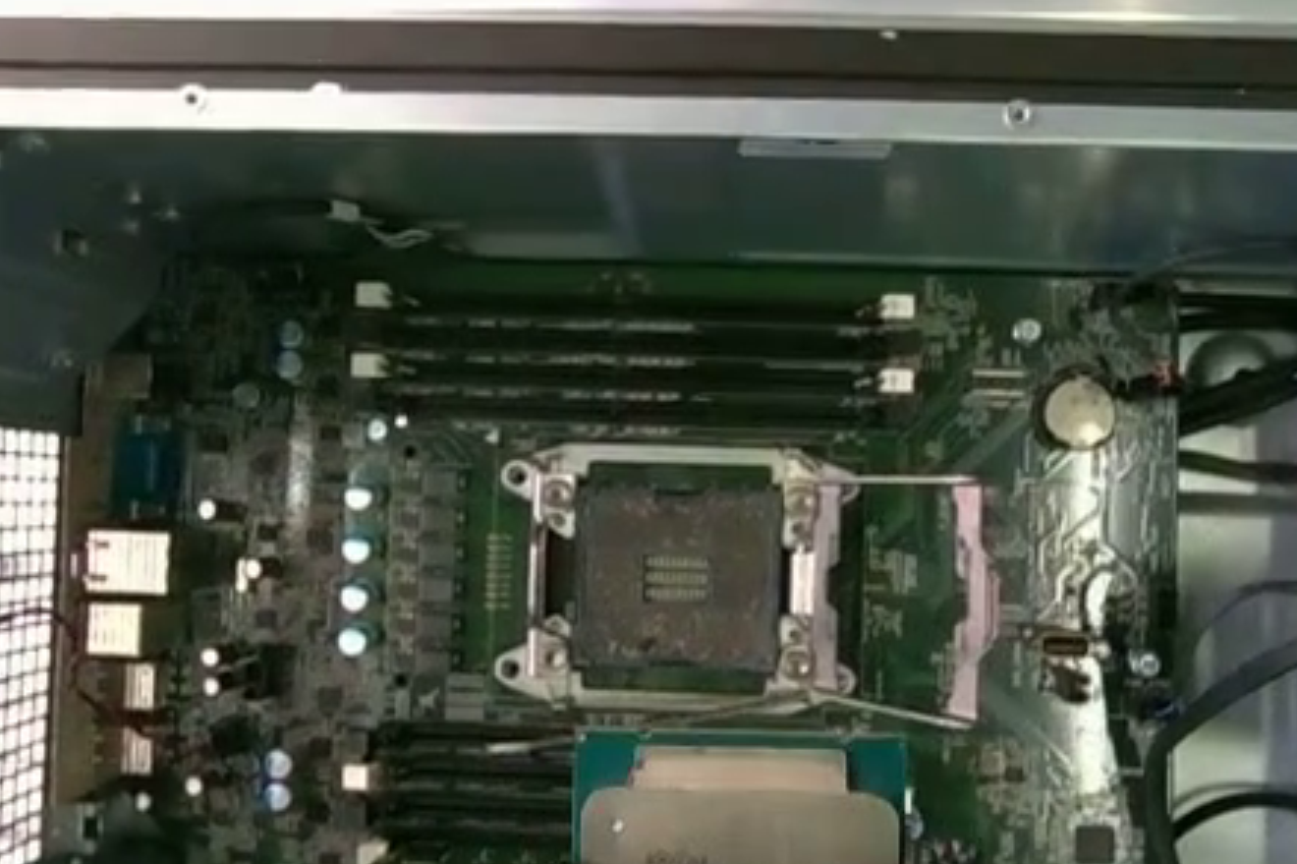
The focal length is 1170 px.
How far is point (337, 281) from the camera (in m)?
0.35
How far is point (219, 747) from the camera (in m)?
0.34
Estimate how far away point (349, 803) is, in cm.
32.8
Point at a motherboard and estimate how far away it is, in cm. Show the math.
Position in the image: (481, 511)
Edges: (160, 631), (1165, 631)
Size in pixels = 1165 - 160 = 1005 px
True size ≈ 28.9 cm
Depth = focal length · true size / size in pixels = 1170 · 28.9 / 1005 = 33.6 cm
